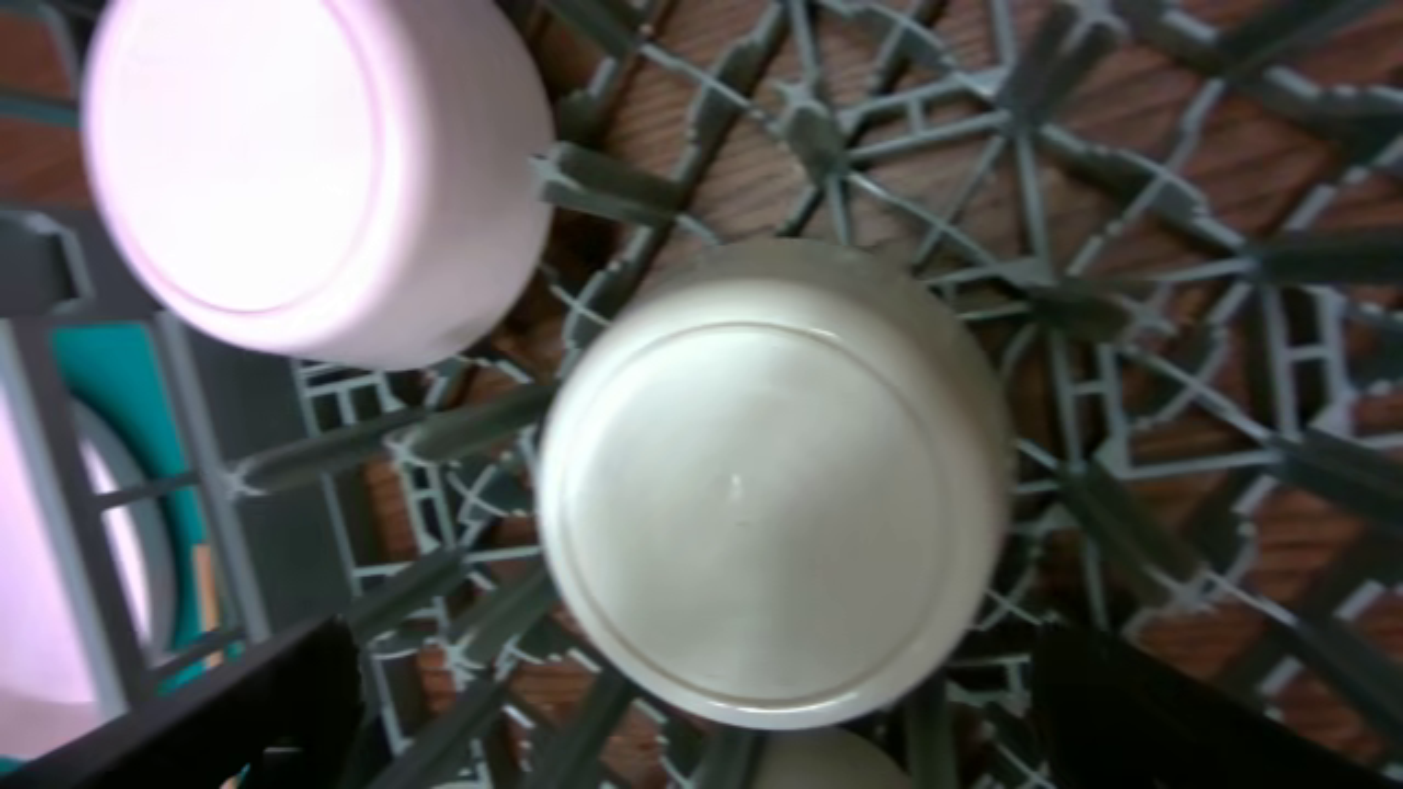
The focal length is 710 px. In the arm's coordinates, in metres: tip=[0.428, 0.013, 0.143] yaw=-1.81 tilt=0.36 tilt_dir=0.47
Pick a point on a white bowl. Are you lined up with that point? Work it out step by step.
White bowl: pixel (777, 456)
Spot straight below the gripper: (755, 526)
Gap right in the image ≈ 0.003 m
Gap up in the image ≈ 0.015 m
Image right, in the arm's axes = (cos(yaw), sin(yaw)) = (cos(-1.81), sin(-1.81)) = (-0.237, -0.972)
Image up, in the arm's axes = (-sin(yaw), cos(yaw)) = (0.972, -0.237)
Move = gap right * image right + gap up * image up = 0.003 * (-0.237, -0.972) + 0.015 * (0.972, -0.237) = (0.014, -0.006) m
New position = tip + move = (0.428, 0.013) + (0.014, -0.006) = (0.442, 0.007) m
Distance to move = sqrt(0.014^2 + (-0.006)^2) = 0.015 m
Lined up (within 0.02 m)? 0.015 < 0.02, so yes
